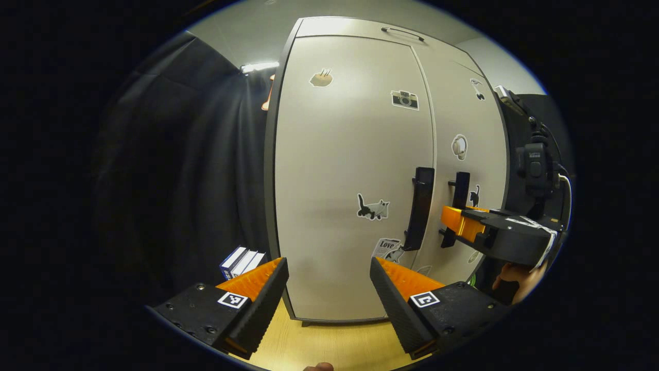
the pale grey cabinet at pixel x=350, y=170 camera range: 23.4 centimeters
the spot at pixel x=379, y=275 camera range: 11.5 centimeters
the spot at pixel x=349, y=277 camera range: 26.7 centimeters
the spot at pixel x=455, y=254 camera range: 25.2 centimeters
